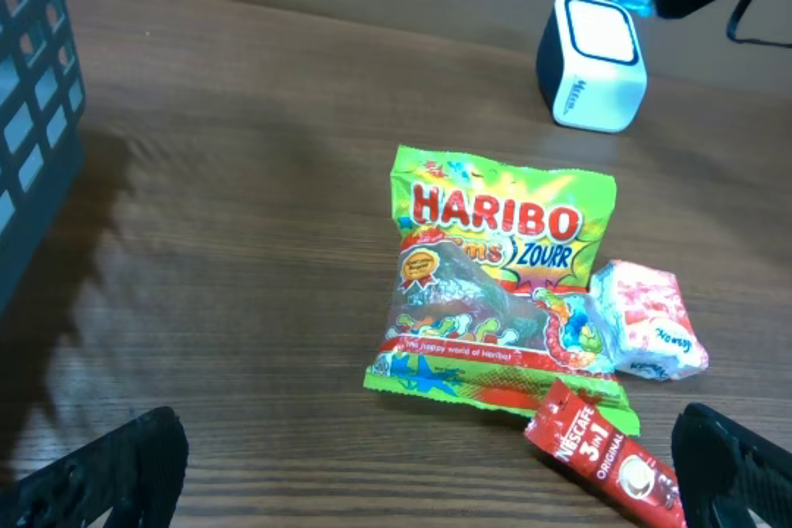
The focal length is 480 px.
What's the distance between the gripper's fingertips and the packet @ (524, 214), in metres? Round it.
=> 0.21
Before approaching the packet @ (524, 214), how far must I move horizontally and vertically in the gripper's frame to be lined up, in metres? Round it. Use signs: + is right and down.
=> (0.06, 0.03)
